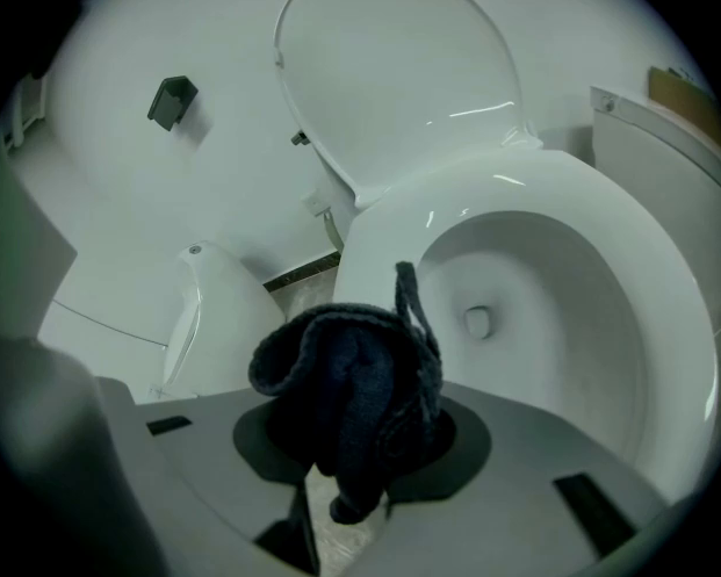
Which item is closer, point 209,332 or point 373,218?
point 373,218

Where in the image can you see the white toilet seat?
[517, 179]

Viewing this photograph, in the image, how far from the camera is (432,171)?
22.6 cm

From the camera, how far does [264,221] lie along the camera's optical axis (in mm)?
741

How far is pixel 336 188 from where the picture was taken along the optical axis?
0.972 ft

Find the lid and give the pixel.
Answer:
(393, 80)

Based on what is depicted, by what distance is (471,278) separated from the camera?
1.037 feet

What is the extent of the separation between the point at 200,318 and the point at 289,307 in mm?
512

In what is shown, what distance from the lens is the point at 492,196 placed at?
0.18 metres

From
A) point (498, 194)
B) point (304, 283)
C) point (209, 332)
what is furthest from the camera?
point (304, 283)

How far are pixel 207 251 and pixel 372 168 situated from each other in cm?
74.2

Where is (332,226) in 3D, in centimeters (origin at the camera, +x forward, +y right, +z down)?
(39.1, -6.5, -14.3)

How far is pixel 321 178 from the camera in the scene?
587 millimetres

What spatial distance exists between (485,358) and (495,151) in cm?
36.3

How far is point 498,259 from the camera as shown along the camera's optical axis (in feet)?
0.88

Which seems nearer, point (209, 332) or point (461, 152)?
point (461, 152)

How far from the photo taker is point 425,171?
233 millimetres

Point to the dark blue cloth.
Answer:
[353, 406]

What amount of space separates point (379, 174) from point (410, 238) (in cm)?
14.2

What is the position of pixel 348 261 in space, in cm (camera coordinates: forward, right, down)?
(19.7, -1.3, -3.0)
